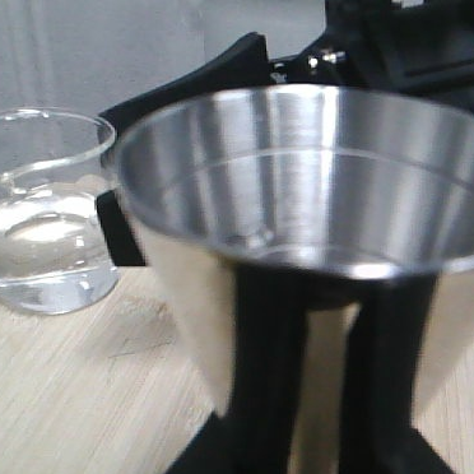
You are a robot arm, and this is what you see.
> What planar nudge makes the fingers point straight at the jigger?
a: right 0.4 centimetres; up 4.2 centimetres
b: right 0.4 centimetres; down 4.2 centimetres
a
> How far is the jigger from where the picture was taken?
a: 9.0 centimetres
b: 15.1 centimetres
a
